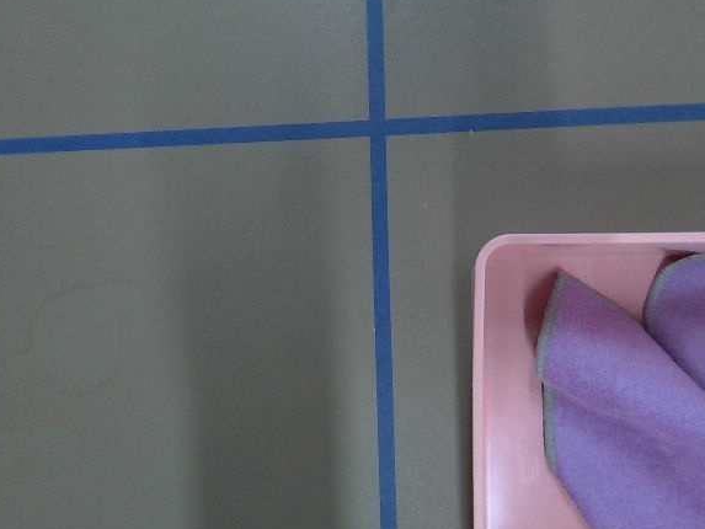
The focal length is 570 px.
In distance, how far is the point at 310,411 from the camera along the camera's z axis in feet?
1.160

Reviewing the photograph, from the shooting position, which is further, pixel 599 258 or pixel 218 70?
pixel 218 70

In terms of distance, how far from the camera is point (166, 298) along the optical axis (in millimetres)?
361

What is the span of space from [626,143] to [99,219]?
32.8 centimetres

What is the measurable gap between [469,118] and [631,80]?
0.096 metres

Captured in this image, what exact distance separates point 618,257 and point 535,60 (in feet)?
0.415

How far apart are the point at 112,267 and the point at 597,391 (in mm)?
296

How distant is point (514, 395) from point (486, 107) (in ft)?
0.570

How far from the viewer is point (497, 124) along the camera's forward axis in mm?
339

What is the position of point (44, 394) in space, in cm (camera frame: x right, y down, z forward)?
(-19.9, 8.4, 37.2)

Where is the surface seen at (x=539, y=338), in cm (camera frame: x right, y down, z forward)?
(10.1, 4.0, 30.8)

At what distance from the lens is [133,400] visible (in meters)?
0.365

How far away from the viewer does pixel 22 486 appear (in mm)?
376

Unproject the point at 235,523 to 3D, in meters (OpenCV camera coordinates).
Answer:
(-0.073, 0.162, 0.360)

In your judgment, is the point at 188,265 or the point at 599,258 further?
the point at 188,265

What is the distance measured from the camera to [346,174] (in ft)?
1.146

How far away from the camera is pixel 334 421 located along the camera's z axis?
353 mm

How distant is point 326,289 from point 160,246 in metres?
0.109

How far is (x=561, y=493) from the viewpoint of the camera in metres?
0.338

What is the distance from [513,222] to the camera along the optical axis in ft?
1.114
